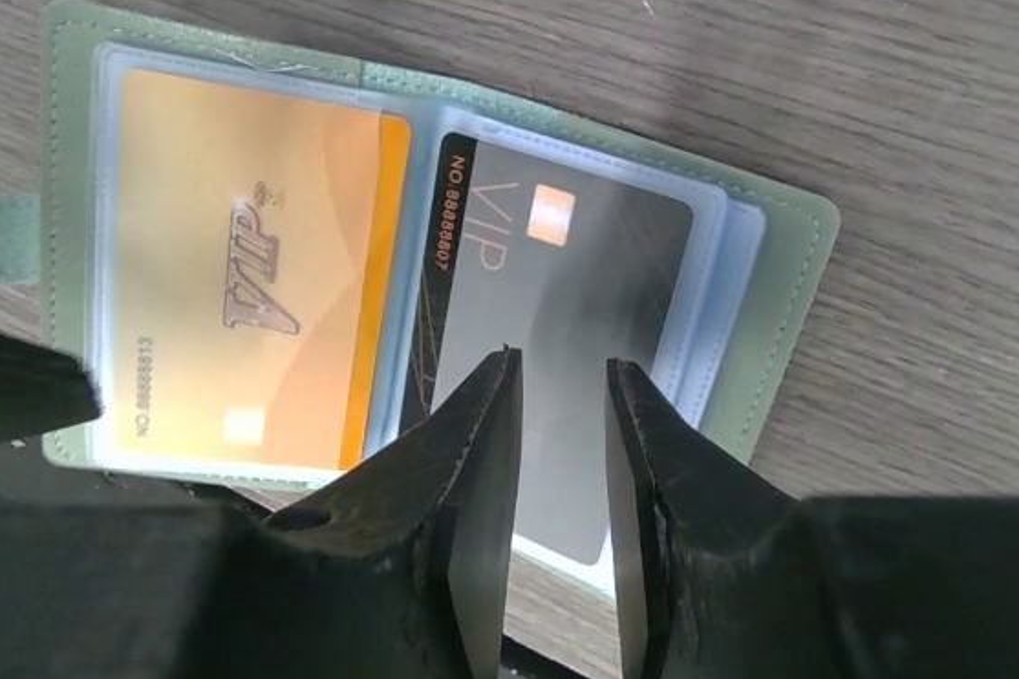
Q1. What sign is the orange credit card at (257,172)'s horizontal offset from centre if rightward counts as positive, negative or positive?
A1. Negative.

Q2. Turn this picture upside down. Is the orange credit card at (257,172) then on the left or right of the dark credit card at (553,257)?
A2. Right.

